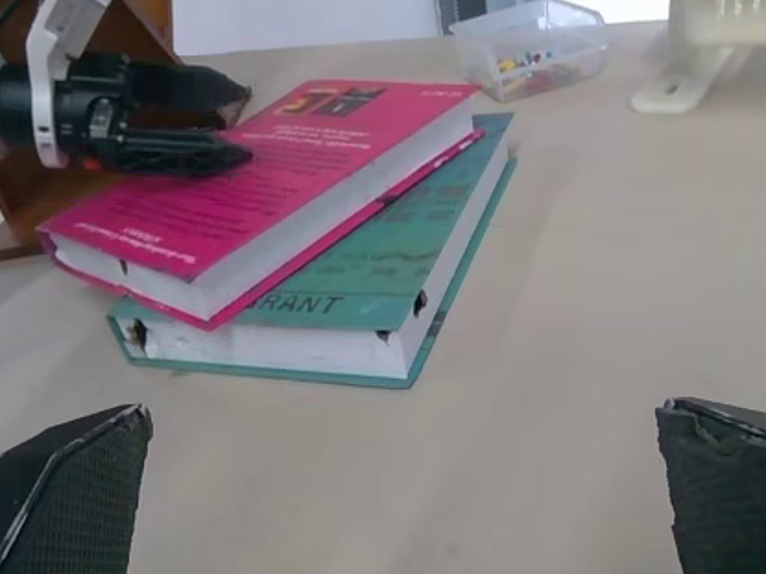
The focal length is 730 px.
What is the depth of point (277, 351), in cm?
35.2
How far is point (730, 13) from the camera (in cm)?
40.8
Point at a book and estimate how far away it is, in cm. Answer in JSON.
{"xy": [191, 248], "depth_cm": 34.5}
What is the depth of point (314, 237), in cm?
36.9
